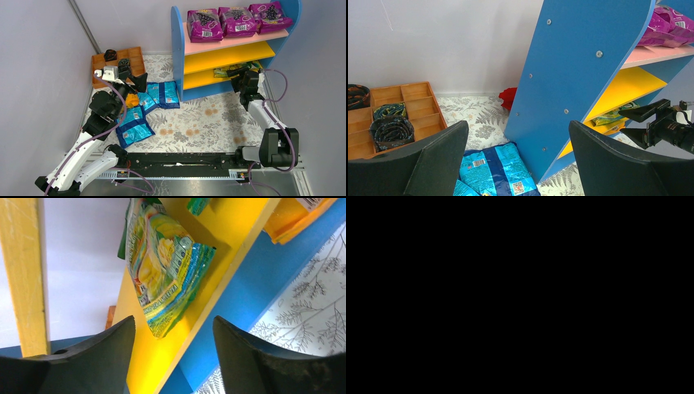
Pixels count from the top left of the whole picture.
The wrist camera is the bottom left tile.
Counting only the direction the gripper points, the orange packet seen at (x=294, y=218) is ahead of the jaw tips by 92 mm.
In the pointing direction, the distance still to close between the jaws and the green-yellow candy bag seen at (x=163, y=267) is 47 mm.
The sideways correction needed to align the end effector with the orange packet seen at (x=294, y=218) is 121 mm to the right.
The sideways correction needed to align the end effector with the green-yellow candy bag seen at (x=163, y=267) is 10 mm to the left.
